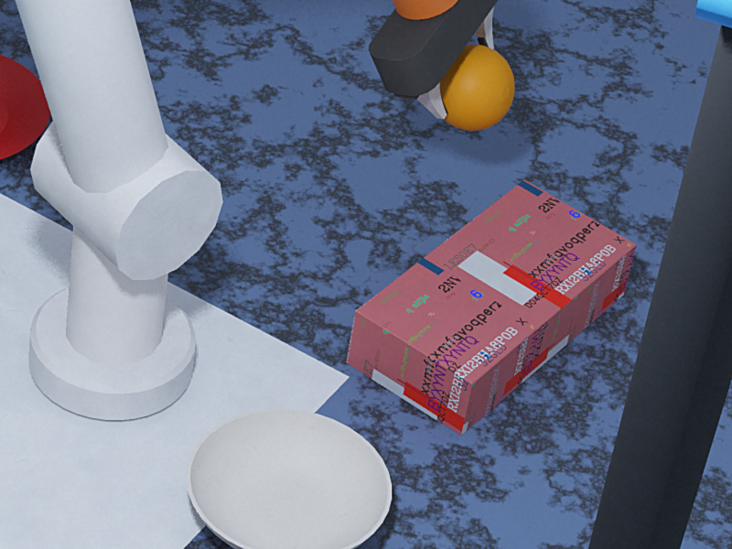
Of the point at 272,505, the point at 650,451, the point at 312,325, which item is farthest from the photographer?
the point at 312,325

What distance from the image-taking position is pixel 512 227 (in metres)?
2.04

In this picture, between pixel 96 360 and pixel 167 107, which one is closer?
pixel 96 360

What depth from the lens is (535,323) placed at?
6.445 ft

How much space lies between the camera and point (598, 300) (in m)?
2.04

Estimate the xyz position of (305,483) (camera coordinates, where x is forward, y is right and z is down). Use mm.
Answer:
(1881, -44, 150)

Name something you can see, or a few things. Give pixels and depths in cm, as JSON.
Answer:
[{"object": "bowl", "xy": [288, 482], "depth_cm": 187.9}]

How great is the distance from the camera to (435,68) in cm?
196.5

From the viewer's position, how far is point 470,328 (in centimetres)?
195.1

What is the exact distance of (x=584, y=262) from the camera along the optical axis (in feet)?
6.64

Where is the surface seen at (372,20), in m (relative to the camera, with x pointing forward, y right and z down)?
(2.319, 0.006, -0.225)

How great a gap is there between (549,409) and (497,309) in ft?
0.28

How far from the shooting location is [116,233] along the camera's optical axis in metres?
1.78

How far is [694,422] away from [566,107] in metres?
0.95

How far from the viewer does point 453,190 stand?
2156 mm

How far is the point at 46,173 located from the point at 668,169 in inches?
24.33

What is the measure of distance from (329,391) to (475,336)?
11.7cm

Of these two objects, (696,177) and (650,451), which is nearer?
(696,177)
